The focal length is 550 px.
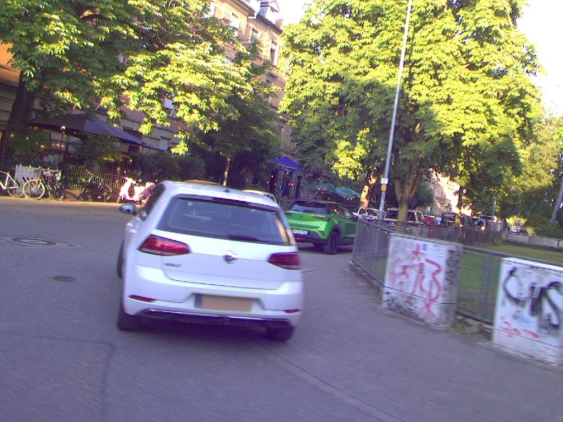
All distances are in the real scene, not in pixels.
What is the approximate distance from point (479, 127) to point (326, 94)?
5948 mm

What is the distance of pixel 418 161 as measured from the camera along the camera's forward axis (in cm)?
2130

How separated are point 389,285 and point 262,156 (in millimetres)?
25556

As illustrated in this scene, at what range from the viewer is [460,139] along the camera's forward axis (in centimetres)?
2136

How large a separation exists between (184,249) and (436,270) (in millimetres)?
3792

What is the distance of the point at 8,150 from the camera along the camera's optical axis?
22.7 metres

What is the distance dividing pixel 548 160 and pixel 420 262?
188 ft

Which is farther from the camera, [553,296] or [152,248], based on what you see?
[553,296]

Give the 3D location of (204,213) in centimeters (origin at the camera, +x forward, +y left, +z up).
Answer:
(528, 72, -2)

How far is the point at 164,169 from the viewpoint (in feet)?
91.7

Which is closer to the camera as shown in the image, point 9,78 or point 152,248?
point 152,248

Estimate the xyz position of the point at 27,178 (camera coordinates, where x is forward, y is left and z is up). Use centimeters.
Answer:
(2079, 923, 117)

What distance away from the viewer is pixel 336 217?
54.0 ft

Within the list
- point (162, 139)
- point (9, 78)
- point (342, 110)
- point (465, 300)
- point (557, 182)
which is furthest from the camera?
point (557, 182)

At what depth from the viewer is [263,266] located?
512 centimetres

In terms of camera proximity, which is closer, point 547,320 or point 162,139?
point 547,320

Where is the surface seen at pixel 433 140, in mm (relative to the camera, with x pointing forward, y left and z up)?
(18039, -5118, 2263)

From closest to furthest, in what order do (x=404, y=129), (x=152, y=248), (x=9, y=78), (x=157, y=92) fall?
1. (x=152, y=248)
2. (x=157, y=92)
3. (x=404, y=129)
4. (x=9, y=78)

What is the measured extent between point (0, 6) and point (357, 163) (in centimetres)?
2852

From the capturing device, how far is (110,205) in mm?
24046

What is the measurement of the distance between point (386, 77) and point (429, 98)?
9.06ft

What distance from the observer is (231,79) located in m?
19.6

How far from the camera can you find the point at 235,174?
3331 cm
